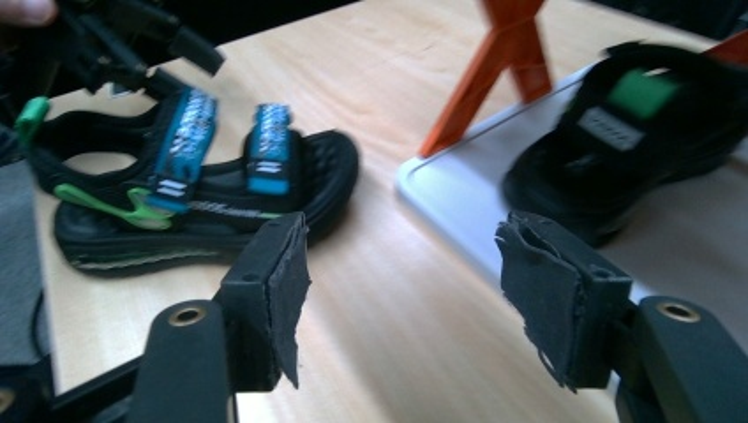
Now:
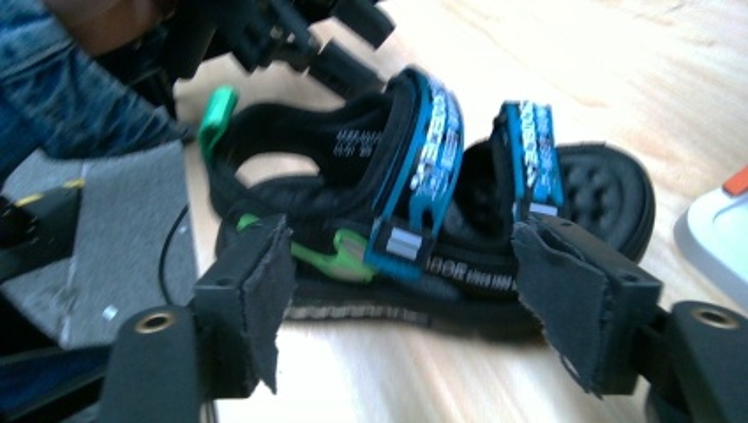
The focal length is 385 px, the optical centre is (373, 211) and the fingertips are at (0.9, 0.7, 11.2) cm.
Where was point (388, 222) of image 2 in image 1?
[160, 176]
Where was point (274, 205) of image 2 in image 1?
[84, 176]
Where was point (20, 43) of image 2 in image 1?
out of view
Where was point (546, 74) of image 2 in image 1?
[335, 93]
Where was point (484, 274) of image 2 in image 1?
[240, 208]
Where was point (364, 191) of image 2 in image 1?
[143, 159]
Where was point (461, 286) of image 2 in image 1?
[232, 223]
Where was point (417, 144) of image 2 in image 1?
[174, 127]
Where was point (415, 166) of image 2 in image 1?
[173, 140]
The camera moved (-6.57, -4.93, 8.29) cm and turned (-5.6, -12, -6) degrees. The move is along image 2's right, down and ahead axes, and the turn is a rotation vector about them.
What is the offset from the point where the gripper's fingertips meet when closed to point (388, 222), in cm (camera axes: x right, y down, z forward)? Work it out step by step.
In image 1: (160, 176)
Lens distortion: small
With the camera's turn undone = (160, 176) rotated by (5.6, 12, 6) degrees = (259, 126)
Parallax in x = 259 − 388 = -129 px
Pixels from centre = 259 − 373 = -114 px
Depth = (focal length × move right − pixels from centre × move ahead) ÷ parallax = (385 × (-6.57) − (-114) × 8.29) ÷ (-129) = (-2529.45 − (-945.06)) ÷ (-129) = -1584.39 ÷ (-129) = 12.3 cm
Right of the camera = (x − centre x) × depth ÷ focal length = (388 − 373) × 12.3 ÷ 385 = 0.5 cm
Down from the camera = (y − centre y) × depth ÷ focal length = (222 − 211) × 12.3 ÷ 385 = 0.4 cm
Offset = (right, down, depth) − fingertips = (0.5, 0.4, 12.3) − (0.9, 0.7, 11.2) = (-0.4, -0.3, 1.1) cm
Would the fingertips close on that exact spot? maybe
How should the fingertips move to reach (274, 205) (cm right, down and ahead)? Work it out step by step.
In image 1: (84, 176)
Lens distortion: small
With the camera's turn undone = (84, 176) rotated by (5.6, 12, 6) degrees = (197, 121)
Parallax in y = 121 − 205 = -84 px
Pixels from centre = 121 − 211 = -90 px
Depth = (focal length × move down − pixels from centre × move ahead) ÷ parallax = (385 × (-4.93) − (-90) × 8.29) ÷ (-84) = (-1898.05 − (-746.1)) ÷ (-84) = -1151.95 ÷ (-84) = 13.7 cm
Right of the camera = (x − centre x) × depth ÷ focal length = (274 − 373) × 13.7 ÷ 385 = -3.5 cm
Down from the camera = (y − centre y) × depth ÷ focal length = (205 − 211) × 13.7 ÷ 385 = -0.2 cm
Offset = (right, down, depth) − fingertips = (-3.5, -0.2, 13.7) − (0.9, 0.7, 11.2) = (-4.4, -0.9, 2.5) cm
Would the fingertips close on that exact spot? no
